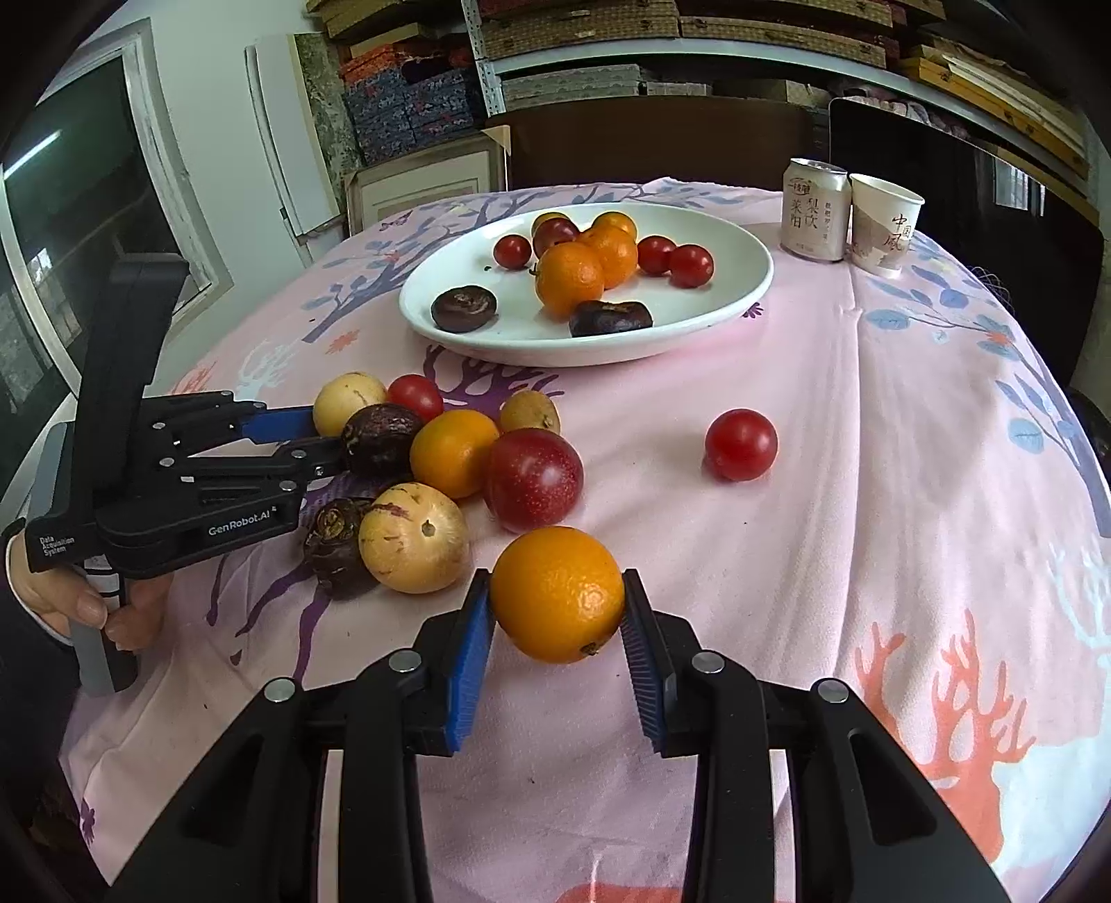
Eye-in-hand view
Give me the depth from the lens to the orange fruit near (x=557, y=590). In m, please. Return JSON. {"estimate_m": 0.101}
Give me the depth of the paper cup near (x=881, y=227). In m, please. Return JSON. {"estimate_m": 0.234}
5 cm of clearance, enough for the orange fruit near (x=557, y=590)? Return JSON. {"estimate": true}
